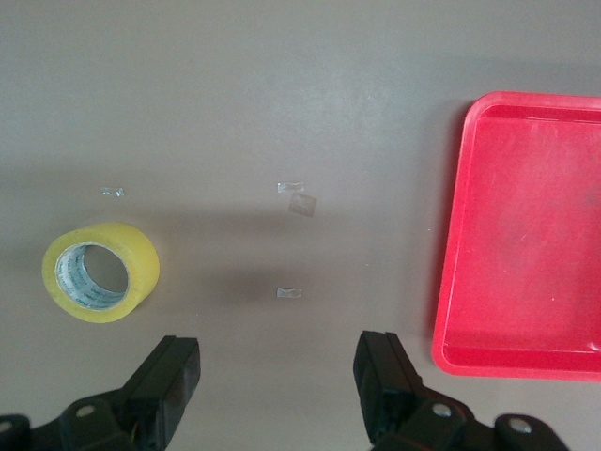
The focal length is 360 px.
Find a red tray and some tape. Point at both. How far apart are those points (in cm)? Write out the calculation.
Red tray: pixel (518, 315), depth ≈ 44.7 cm
Tape: pixel (80, 296), depth ≈ 39.1 cm
Difference across the image ≈ 51.1 cm
Depth difference = 44.7 − 39.1 = 5.6 cm
Total distance = √(difference across the image² + depth difference²) = √(51.1² + 5.6²) = 51.4 cm
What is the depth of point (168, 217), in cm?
41.8
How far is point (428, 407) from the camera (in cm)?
14.1
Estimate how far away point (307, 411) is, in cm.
47.5
